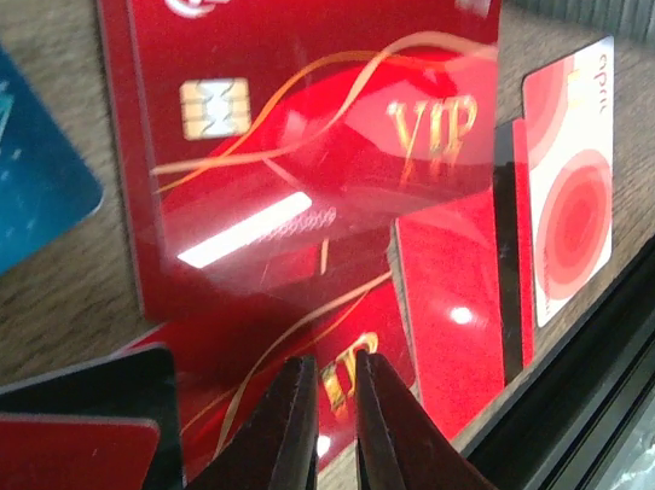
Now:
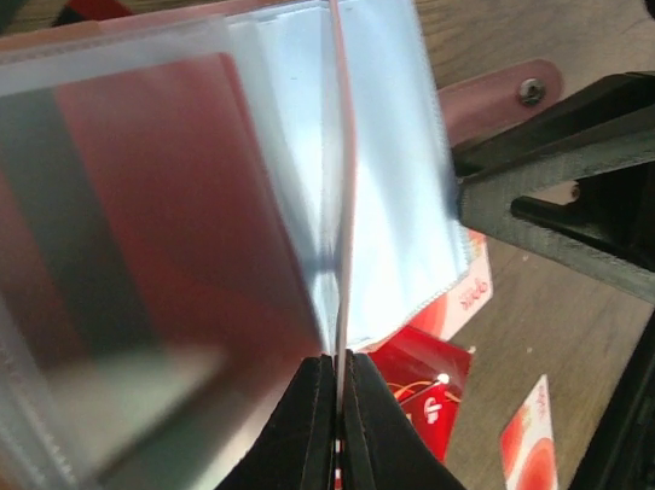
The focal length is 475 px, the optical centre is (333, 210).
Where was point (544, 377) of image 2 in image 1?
[610, 46]
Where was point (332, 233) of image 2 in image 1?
out of view
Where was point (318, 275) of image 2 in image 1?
out of view
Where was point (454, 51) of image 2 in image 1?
out of view
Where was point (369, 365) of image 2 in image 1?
on the gripper
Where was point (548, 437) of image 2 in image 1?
[605, 159]
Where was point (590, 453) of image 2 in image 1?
out of view
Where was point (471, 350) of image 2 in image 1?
out of view
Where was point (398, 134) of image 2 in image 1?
out of view
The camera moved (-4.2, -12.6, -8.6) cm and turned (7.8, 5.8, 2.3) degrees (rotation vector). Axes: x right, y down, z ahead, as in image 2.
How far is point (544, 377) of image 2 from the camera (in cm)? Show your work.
In image 1: (610, 46)
Lens distortion: small
With the camera's turn undone = (610, 46) rotated by (-7.8, -5.8, -2.3) degrees = (536, 113)
Shift in y = 113 - 377 = -264 px
Pixels from centre = 113 - 210 = -97 px
Depth = (focal length × move down - pixels from centre × move ahead) / shift = (475 × (-12.6) - (-97) × (-8.6)) / (-264) = (-5985 - 834.2) / (-264) = -6819.2 / (-264) = 25.8 cm
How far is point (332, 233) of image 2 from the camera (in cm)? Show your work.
In image 1: out of view, so can't triangulate
Depth by eye ≈ 12.2 cm
